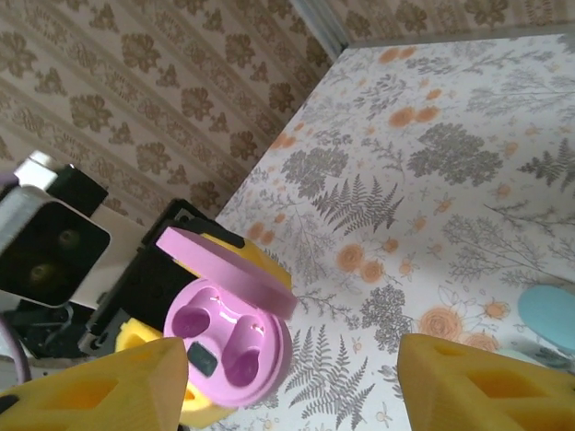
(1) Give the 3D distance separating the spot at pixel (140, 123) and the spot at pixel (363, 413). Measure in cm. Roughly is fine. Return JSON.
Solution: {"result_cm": 62}
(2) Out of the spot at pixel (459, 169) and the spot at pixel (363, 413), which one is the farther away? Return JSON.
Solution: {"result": "spot at pixel (459, 169)"}
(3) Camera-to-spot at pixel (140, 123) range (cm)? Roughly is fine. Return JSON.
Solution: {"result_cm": 69}
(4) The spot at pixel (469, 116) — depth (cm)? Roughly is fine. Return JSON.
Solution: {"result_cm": 47}
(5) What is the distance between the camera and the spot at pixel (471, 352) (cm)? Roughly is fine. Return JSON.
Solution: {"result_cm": 8}
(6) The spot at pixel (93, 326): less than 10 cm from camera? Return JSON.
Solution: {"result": false}
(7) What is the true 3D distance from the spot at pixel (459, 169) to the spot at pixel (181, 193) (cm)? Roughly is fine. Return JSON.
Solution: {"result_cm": 55}
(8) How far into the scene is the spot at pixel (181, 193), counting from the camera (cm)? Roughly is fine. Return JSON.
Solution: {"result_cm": 77}
